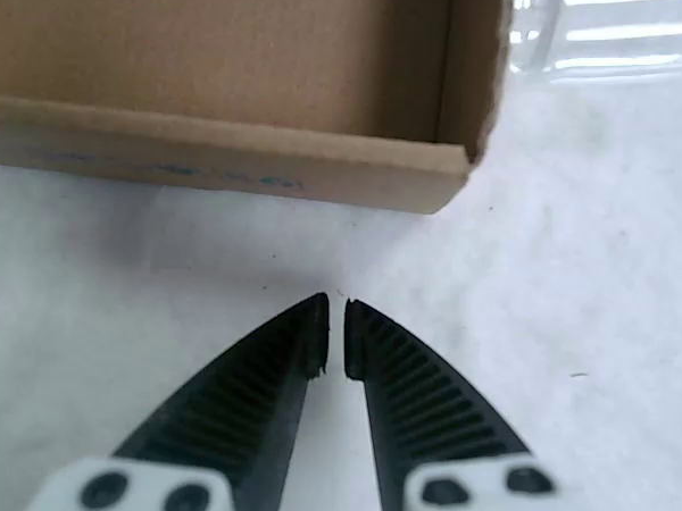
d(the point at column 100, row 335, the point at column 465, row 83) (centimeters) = 13.6
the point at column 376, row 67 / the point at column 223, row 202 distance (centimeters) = 6.9
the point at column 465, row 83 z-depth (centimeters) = 14.4
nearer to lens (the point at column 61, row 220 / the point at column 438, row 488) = point at column 438, row 488
